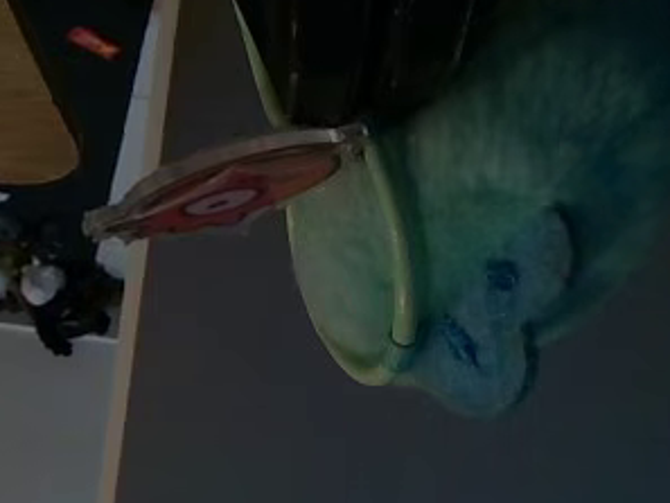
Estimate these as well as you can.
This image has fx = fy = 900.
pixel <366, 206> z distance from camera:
4 inches
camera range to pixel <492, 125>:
4 inches
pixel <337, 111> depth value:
4 inches
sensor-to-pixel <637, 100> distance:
4 inches
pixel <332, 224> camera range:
5 inches
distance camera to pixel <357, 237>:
4 inches
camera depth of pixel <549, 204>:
4 inches
